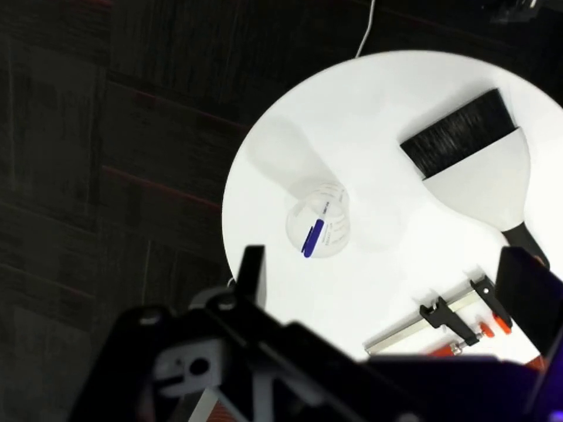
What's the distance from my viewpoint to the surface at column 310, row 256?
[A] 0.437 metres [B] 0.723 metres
[B] 0.723 metres
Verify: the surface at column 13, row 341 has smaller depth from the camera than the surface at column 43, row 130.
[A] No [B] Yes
[A] No
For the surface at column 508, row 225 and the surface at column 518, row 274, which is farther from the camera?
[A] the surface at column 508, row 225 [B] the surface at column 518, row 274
[A] the surface at column 508, row 225
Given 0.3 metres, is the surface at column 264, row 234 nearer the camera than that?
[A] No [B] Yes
[A] No
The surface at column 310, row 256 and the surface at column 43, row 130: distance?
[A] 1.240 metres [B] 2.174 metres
[A] 1.240 metres
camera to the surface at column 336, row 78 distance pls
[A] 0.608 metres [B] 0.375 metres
[A] 0.608 metres
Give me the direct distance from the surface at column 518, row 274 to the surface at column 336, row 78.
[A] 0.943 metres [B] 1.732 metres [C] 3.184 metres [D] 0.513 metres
[D] 0.513 metres
